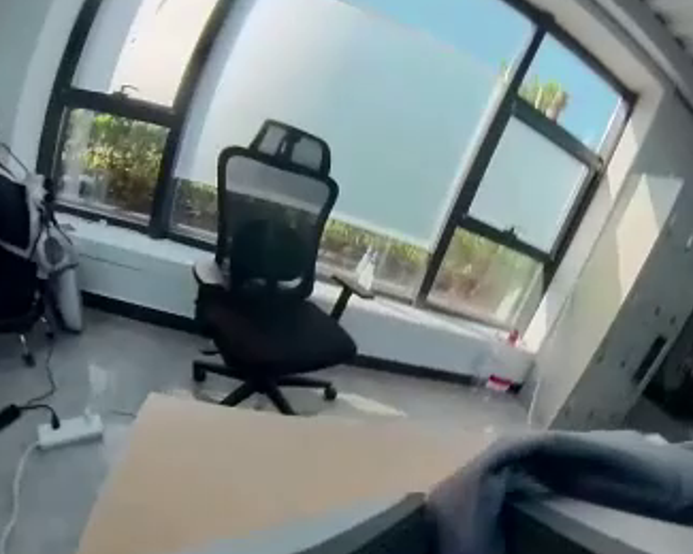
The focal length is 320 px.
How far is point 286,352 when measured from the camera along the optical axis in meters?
1.088

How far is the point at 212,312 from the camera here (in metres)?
1.195

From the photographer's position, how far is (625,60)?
143.9cm

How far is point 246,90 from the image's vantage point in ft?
5.846

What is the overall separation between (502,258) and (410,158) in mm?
925

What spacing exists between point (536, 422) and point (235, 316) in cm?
189.2

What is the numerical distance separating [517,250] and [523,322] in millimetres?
586

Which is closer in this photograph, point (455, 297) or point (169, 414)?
point (169, 414)

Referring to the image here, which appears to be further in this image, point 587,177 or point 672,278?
point 587,177

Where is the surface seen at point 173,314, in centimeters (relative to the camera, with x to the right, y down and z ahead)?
(-95.4, 17.5, 179.5)

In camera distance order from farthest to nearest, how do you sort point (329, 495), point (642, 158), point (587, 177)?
point (587, 177) → point (642, 158) → point (329, 495)

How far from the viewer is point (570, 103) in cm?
176.3

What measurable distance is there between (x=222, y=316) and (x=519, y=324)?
203.4cm

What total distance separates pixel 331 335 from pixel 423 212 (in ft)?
3.607

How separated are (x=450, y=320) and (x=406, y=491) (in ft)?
6.171

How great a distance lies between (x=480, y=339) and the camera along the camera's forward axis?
1.909m

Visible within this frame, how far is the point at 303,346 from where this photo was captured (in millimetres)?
1147

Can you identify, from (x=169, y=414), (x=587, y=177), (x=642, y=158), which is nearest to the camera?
(x=169, y=414)

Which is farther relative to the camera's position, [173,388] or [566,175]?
[566,175]

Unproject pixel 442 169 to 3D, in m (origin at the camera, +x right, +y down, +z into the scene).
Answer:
(0.553, -0.678, 1.917)

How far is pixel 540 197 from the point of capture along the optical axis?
1.950 metres

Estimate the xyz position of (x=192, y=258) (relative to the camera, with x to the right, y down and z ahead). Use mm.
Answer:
(-829, -111, 1804)

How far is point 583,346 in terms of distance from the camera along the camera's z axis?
1551 millimetres
